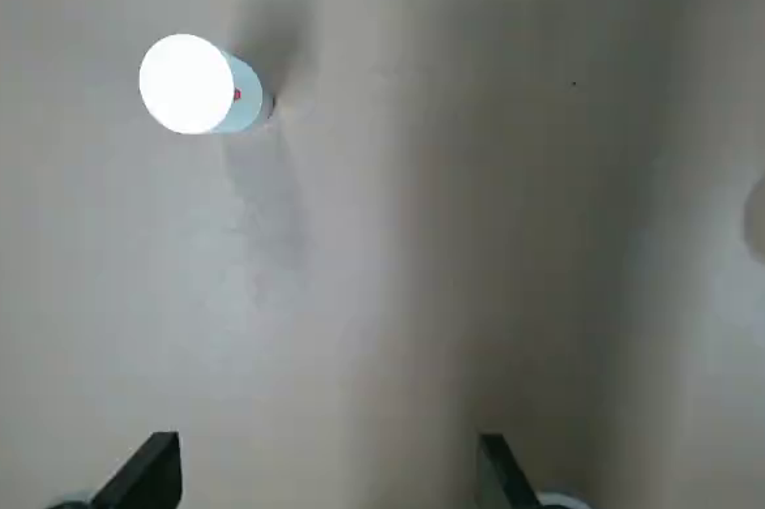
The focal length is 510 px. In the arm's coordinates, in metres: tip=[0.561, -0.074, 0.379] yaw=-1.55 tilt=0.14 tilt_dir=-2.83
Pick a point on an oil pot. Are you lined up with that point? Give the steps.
Oil pot: at (186, 84)
Spot straight below the gripper: (341, 231)
Offset right in the picture ≈ -0.094 m
Offset up in the picture ≈ 0.125 m
Picture right, in the arm's axes = (cos(yaw), sin(yaw)) = (cos(-1.55), sin(-1.55)) = (0.021, -1.000)
Picture up, in the arm's axes = (-sin(yaw), cos(yaw)) = (1.000, 0.021)
Move = offset right × picture right + offset up × picture up = -0.094 × (0.021, -1.000) + 0.125 × (1.000, 0.021) = (0.123, 0.097) m
Target = tip + move = (0.561, -0.074) + (0.123, 0.097) = (0.684, 0.023) m
Length of the move = √(0.123² + 0.097²) = 0.157 m
Lined up (within 0.02 m)? 0.157 ≥ 0.02, so no
